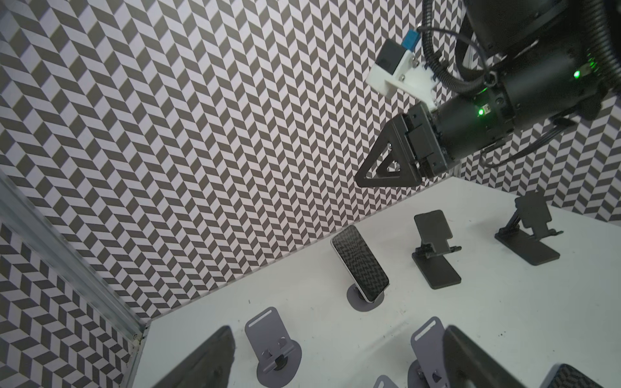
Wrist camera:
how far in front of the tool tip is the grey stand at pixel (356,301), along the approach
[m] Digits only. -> 0.281
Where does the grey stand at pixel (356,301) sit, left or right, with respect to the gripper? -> right
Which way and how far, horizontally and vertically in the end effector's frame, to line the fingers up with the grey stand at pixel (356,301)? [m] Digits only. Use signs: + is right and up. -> [0.060, -0.302]
